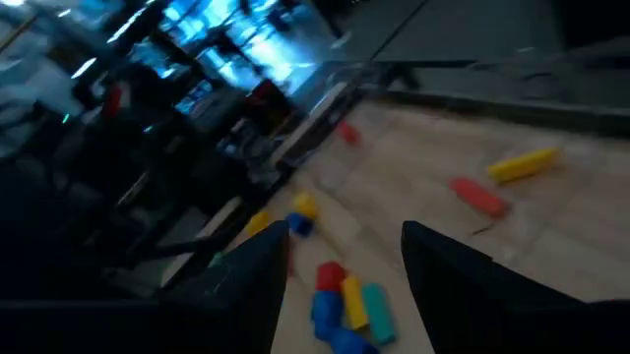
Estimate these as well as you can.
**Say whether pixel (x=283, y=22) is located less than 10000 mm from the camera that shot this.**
yes

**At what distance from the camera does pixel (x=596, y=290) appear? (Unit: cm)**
28.1

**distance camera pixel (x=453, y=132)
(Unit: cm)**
51.4

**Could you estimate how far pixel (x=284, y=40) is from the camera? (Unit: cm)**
429.9

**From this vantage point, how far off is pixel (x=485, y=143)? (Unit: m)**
0.459

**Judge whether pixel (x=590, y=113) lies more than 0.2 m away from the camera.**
yes

